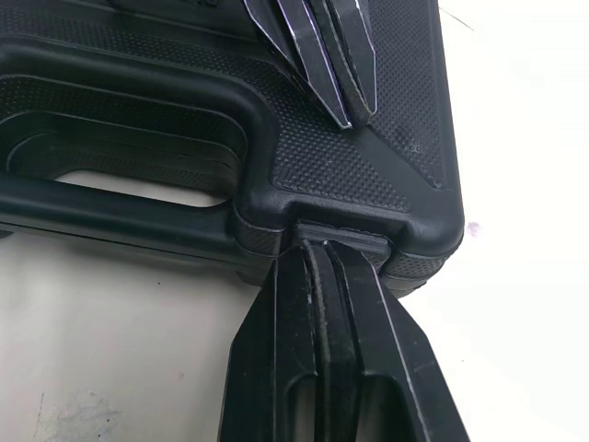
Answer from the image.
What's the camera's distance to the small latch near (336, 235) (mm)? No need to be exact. 96 millimetres
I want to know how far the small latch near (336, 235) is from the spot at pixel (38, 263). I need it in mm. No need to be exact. 104 millimetres
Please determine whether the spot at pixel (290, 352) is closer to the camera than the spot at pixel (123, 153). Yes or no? Yes
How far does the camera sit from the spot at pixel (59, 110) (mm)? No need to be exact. 112 millimetres
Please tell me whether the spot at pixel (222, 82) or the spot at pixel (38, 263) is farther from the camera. The spot at pixel (38, 263)
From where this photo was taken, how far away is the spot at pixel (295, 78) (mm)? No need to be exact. 102 millimetres
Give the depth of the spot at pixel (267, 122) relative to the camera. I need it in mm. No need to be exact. 100 millimetres
